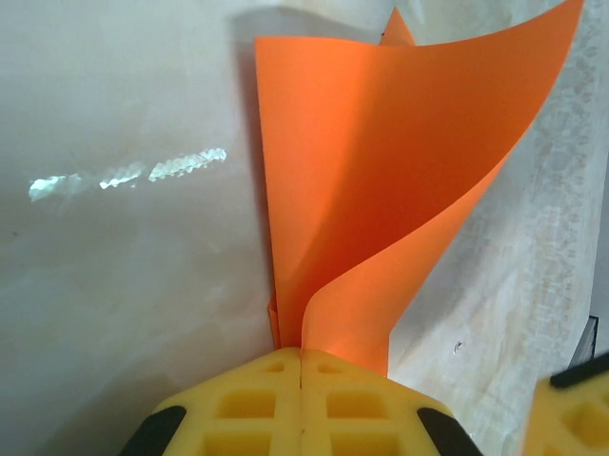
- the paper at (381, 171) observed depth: 3.7 inches
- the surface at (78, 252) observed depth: 2.3 inches
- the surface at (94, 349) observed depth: 2.4 inches
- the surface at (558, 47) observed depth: 3.3 inches
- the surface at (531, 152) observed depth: 8.8 inches
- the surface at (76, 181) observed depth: 2.2 inches
